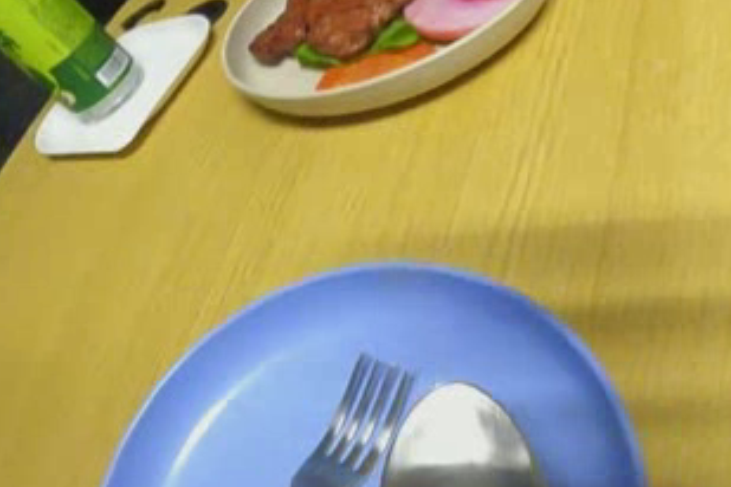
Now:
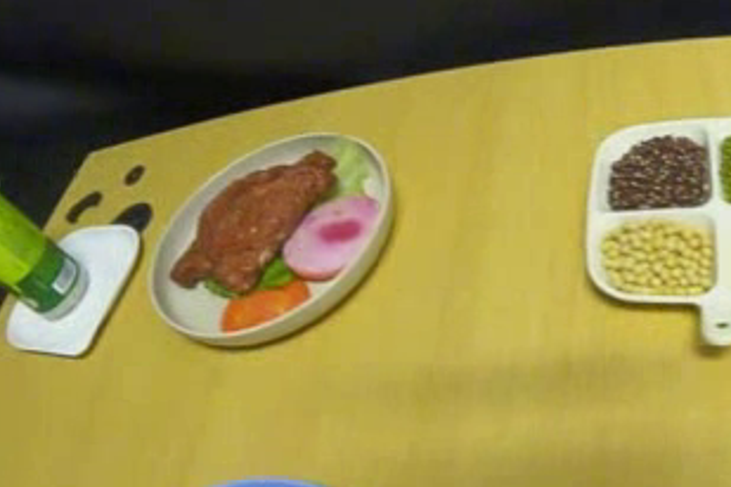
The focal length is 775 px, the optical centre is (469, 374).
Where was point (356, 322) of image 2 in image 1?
[507, 84]
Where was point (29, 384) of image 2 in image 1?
[57, 192]
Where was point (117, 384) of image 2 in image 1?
[170, 176]
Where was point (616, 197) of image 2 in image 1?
out of view
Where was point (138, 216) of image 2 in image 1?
[211, 8]
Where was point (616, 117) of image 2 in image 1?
out of view
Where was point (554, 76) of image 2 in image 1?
out of view
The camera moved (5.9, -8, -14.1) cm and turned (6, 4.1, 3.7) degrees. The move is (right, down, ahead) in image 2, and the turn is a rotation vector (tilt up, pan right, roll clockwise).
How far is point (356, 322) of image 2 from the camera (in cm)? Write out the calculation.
Match in image 1: (507, 84)
Lens distortion: too large to triangulate
Depth by eye: about 49.9 cm
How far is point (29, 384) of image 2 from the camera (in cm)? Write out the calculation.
Match in image 1: (57, 192)
Lens distortion: too large to triangulate
Depth by eye: about 58.5 cm
